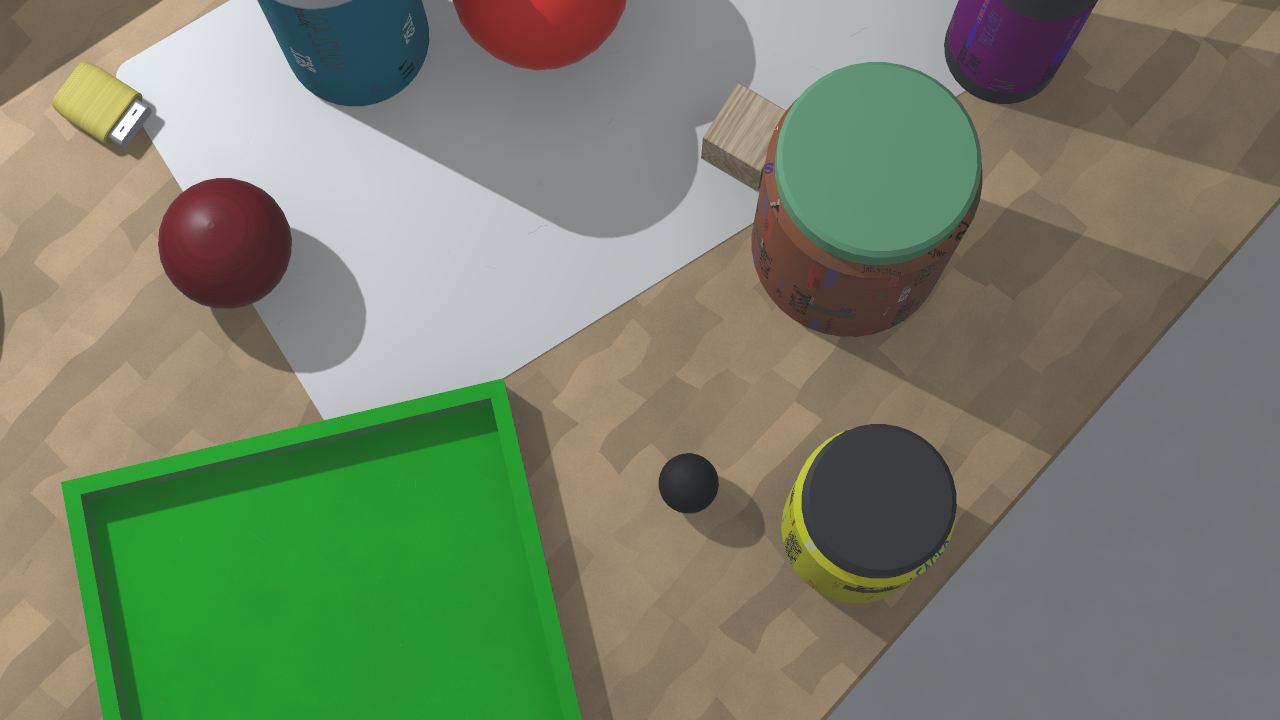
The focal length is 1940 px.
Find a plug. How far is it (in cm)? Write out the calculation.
Position in the image: (101, 105)
Endpoints: (66, 82), (138, 129)
Span in pixels = √((138 - 66)² + (129 - 82)²) = 86 px
Physical span ≈ 3.9 cm
Distance = focal length · physical span / span in pixels = 1940 · 3.9 / 86 = 88.0 cm
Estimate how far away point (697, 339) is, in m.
0.86
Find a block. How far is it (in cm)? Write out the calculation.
Position in the image: (742, 136)
Endpoints: (725, 172), (768, 100)
Span in pixels = √((768 - 725)² + (172 - 100)²) = 84 px
Physical span ≈ 3.8 cm
Distance = focal length · physical span / span in pixels = 1940 · 3.8 / 84 = 87.8 cm
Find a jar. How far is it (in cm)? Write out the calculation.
Position in the image: (869, 513)
Endpoints: (810, 456), (924, 570)
Span in pixels = √((924 - 810)² + (570 - 456)²) = 161 px
Physical span ≈ 6.2 cm
Distance = focal length · physical span / span in pixels = 1940 · 6.2 / 161 = 74.7 cm
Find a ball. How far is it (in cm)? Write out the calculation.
Position in the image: (224, 243)
Endpoints: (158, 243), (291, 243)
Span in pixels = 291 - 158 = 133 px
Physical span ≈ 5.5 cm
Distance = focal length · physical span / span in pixels = 1940 · 5.5 / 133 = 80.2 cm
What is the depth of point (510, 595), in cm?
83.4
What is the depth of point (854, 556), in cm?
74.4
